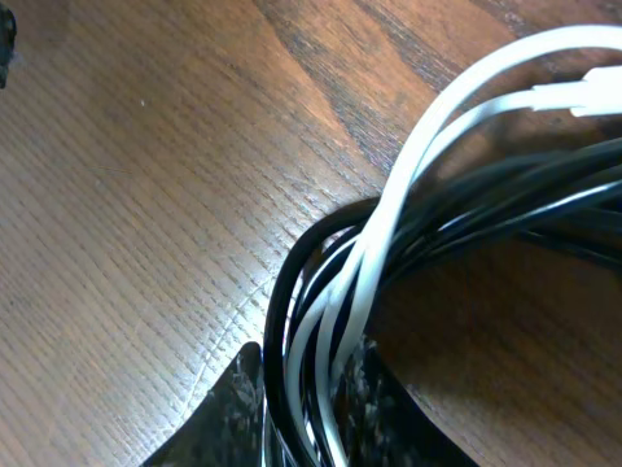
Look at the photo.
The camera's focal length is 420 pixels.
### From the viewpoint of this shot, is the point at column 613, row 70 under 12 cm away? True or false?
True

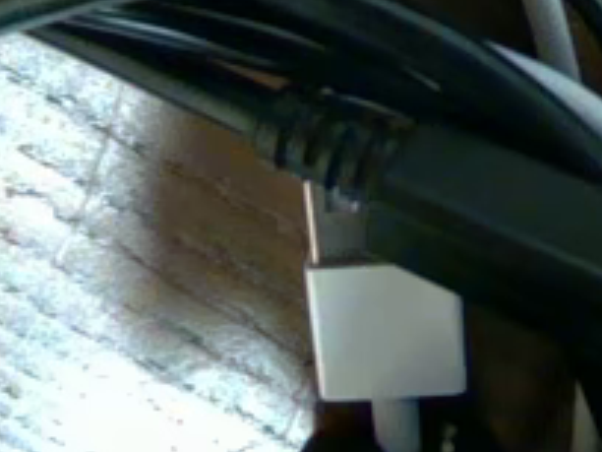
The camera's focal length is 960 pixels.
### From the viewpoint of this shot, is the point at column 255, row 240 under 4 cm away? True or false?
False

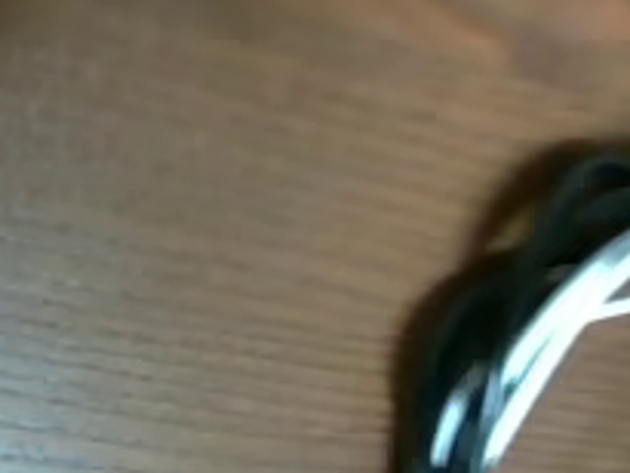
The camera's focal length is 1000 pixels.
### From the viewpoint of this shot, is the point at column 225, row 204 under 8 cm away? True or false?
False

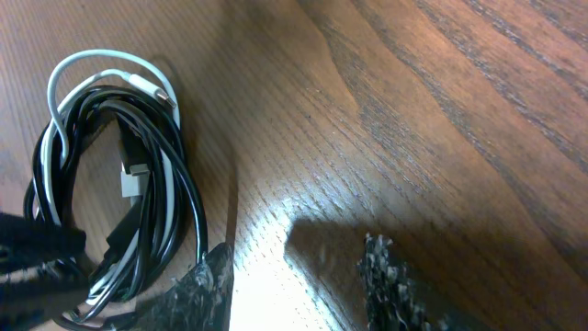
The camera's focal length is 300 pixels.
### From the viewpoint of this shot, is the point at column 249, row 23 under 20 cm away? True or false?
True

